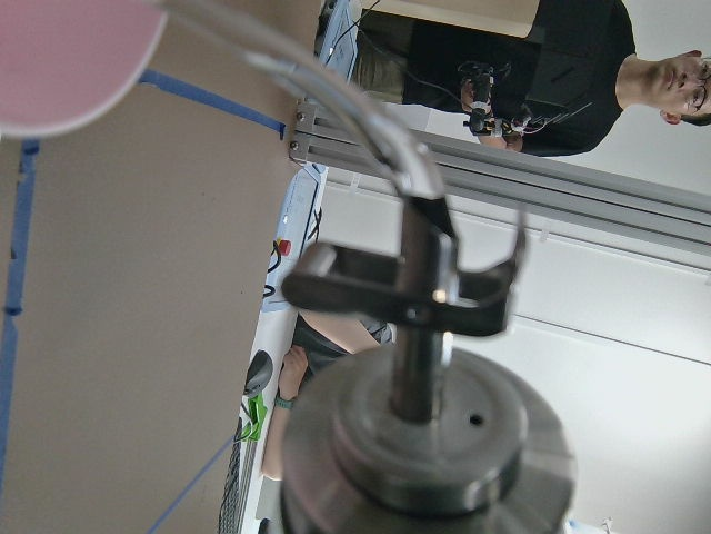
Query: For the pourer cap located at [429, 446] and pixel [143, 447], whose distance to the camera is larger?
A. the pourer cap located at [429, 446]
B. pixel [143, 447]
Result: B
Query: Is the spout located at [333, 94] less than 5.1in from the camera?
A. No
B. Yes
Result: A
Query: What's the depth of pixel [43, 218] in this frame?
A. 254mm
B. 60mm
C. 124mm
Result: A
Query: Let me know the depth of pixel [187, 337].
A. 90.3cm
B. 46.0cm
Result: B
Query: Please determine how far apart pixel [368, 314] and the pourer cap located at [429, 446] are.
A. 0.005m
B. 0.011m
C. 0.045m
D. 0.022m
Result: C
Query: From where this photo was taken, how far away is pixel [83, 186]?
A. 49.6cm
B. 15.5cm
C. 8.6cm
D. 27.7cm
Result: D
